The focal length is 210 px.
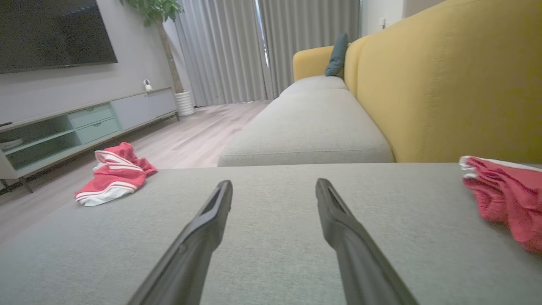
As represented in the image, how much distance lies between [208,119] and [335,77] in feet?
5.87

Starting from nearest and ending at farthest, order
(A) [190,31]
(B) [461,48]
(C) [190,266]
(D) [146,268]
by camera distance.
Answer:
(C) [190,266] → (D) [146,268] → (B) [461,48] → (A) [190,31]

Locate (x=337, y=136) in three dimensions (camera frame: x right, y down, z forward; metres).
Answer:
(0.205, -0.104, 0.647)

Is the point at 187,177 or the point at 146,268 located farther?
the point at 187,177

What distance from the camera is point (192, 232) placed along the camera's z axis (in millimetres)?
77

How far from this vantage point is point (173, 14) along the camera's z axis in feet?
10.35

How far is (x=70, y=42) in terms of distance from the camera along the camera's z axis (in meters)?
2.02

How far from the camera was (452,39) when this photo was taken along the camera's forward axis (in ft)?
1.30

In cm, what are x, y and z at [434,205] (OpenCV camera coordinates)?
(22.0, 4.8, 27.5)

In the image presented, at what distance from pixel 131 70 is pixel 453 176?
3580mm

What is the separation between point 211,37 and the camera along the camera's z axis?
11.805 feet

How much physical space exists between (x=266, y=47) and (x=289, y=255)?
3.92m

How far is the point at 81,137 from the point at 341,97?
2.31 metres

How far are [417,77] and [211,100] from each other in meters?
4.15

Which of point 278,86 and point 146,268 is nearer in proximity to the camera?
point 146,268

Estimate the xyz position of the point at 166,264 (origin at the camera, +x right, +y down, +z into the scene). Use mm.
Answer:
(-32, 29, 63)

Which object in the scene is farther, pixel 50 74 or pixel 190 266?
pixel 50 74

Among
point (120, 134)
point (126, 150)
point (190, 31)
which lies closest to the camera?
point (126, 150)

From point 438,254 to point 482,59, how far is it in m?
0.42

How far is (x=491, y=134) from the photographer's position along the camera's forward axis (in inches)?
17.10

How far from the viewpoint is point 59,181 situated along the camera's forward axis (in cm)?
164.5

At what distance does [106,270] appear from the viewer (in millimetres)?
263

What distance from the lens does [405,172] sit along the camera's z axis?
367 mm
